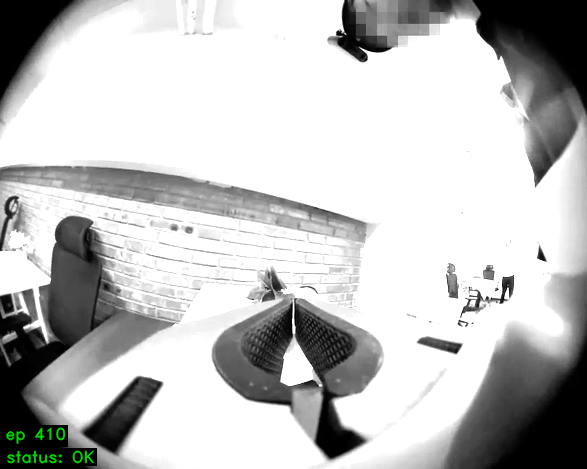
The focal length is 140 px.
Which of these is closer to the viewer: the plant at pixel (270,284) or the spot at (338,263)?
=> plant at pixel (270,284)
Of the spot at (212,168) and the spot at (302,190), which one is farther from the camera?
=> spot at (302,190)
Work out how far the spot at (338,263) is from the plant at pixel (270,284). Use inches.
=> 23.0
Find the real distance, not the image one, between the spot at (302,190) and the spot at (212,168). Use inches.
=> 14.9
